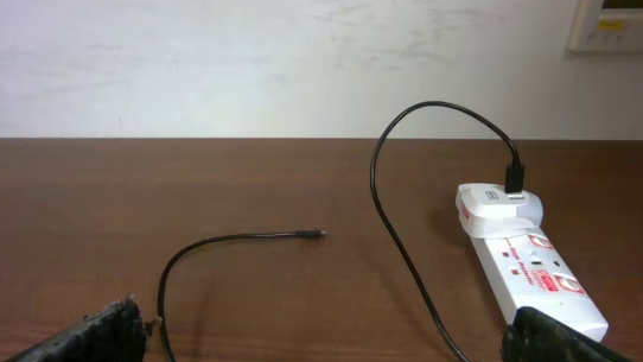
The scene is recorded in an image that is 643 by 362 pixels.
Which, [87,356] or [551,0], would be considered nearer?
[87,356]

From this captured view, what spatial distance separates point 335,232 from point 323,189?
0.090 metres

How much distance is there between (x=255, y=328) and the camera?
304mm

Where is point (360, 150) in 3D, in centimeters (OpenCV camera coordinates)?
(5.9, -4.7, 58.6)

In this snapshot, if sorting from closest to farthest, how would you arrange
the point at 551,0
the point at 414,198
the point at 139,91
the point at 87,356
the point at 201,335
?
1. the point at 87,356
2. the point at 201,335
3. the point at 414,198
4. the point at 551,0
5. the point at 139,91

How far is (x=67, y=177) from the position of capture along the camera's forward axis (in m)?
0.527

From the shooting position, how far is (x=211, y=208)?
45.4cm

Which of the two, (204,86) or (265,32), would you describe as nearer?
(265,32)

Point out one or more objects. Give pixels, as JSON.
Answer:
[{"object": "cable", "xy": [382, 214]}]

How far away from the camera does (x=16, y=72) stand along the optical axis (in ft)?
1.948

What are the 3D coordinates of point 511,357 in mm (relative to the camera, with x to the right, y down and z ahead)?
(47, 44, 94)

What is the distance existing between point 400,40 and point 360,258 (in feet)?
1.105

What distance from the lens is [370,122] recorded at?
613 mm

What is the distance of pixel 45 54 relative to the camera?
1.896ft

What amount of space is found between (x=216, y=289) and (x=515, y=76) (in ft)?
1.680

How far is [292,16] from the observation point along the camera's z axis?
0.540 m

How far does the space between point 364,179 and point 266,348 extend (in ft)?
0.894

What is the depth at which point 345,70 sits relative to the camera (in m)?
0.574
